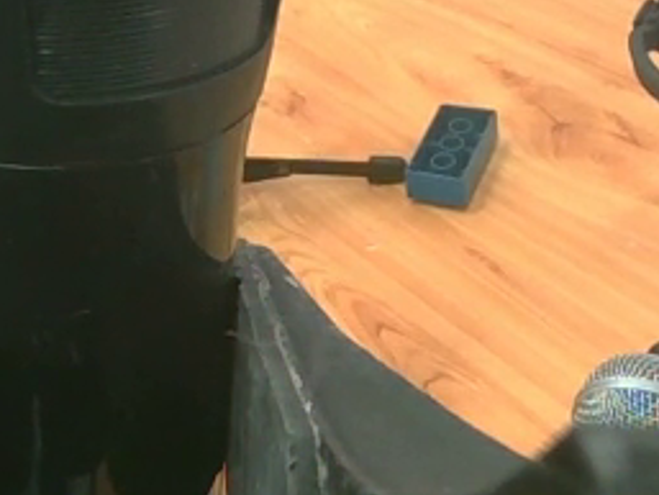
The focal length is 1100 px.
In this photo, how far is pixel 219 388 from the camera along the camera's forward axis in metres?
0.121

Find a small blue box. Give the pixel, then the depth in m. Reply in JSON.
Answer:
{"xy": [450, 150], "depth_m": 0.617}

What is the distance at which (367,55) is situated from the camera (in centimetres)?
73.5

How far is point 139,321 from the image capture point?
111 mm

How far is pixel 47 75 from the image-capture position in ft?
0.305

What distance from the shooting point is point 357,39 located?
75.1cm

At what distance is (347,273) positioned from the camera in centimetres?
58.7

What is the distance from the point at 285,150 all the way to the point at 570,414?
0.241 meters

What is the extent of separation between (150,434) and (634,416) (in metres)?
0.392

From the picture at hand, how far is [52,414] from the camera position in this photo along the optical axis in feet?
0.306

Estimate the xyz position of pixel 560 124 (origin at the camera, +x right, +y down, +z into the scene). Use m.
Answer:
(0.127, -0.072, 0.661)

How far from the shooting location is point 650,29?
42.2 centimetres

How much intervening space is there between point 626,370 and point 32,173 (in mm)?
395

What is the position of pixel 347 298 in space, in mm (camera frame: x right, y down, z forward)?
(6, 25, 574)
